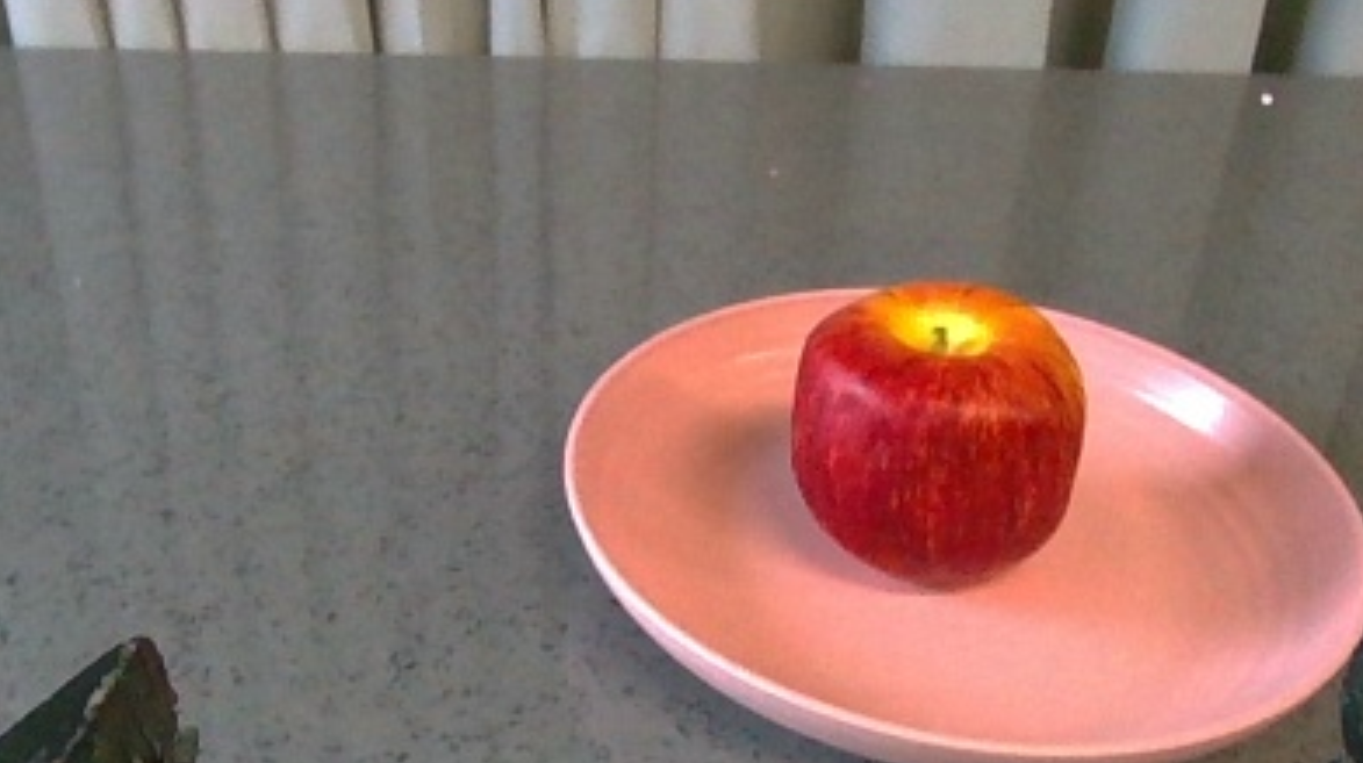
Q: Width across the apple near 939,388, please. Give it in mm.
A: Roughly 65 mm.
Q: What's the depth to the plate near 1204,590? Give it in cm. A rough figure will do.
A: Roughly 34 cm.
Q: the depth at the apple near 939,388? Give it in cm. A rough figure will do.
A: Roughly 31 cm.
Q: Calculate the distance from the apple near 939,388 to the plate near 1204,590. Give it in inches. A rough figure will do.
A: Roughly 4 in.
